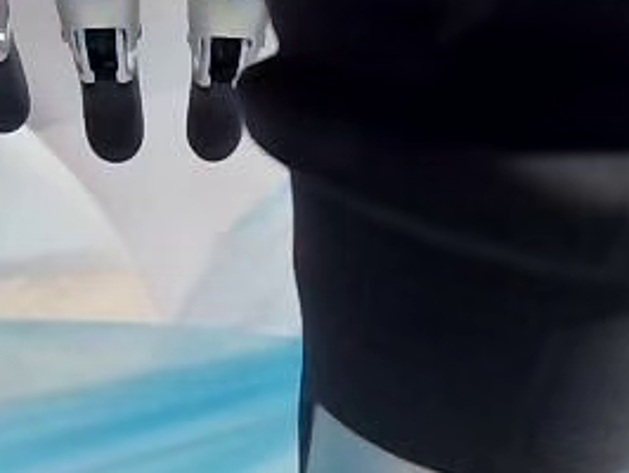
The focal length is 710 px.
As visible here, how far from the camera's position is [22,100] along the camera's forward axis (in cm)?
17.8

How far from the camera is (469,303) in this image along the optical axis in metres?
0.07

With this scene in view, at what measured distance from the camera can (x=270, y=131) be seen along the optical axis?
0.07 m

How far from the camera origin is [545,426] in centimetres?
7.2

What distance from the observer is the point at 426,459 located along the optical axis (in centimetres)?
7.8

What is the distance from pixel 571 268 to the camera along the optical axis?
6.5 cm

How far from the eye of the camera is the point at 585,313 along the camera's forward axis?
0.222 ft

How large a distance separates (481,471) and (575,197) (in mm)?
32

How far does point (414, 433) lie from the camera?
7.7 cm

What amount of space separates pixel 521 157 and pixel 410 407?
0.03 meters

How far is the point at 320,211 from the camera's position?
0.241ft

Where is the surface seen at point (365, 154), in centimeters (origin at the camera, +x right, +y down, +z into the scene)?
(0.4, -0.7, 6.4)

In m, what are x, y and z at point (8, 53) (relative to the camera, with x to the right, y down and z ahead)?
(-0.070, -0.042, 0.159)

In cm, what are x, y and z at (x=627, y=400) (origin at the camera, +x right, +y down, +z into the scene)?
(3.0, 1.6, 7.3)
